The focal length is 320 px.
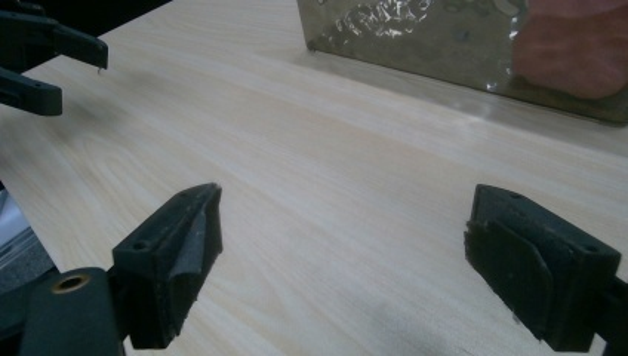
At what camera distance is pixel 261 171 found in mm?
217

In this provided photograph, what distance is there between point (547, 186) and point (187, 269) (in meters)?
0.18

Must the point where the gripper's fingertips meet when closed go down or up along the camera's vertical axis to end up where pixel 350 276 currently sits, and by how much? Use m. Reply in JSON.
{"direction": "down", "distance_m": 0.041}

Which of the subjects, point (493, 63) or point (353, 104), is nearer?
point (493, 63)

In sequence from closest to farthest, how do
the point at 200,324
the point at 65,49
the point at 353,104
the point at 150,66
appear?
the point at 200,324
the point at 353,104
the point at 65,49
the point at 150,66

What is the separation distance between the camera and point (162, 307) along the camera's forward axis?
6.6cm

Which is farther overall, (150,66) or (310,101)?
(150,66)

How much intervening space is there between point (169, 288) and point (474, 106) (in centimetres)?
22.2

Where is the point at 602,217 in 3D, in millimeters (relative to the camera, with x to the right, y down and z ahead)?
(139, 19, 154)

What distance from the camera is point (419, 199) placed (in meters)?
0.18

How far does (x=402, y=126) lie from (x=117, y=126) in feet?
0.82

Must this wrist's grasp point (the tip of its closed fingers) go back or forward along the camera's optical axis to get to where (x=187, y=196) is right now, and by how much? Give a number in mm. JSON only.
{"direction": "back", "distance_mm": 26}

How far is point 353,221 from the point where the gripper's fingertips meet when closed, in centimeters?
6.9

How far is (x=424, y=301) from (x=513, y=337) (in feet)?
0.12

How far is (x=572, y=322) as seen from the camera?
0.213ft

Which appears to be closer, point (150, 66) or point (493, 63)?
point (493, 63)

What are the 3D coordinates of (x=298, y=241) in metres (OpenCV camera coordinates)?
(-0.008, 0.034, 0.175)

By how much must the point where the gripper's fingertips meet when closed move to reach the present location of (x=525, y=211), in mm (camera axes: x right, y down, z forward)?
(41, 1, -37)

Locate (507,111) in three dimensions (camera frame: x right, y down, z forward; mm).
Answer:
(129, -44, 213)

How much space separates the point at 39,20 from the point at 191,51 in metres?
0.14

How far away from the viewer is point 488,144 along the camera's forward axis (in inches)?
7.75

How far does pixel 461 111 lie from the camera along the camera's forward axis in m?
0.22

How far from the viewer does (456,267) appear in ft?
0.49

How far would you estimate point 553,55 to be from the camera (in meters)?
0.19

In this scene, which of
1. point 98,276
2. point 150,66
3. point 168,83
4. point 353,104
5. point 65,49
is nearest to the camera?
point 98,276

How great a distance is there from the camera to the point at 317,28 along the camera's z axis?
11.44 inches

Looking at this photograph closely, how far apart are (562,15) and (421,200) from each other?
0.404ft
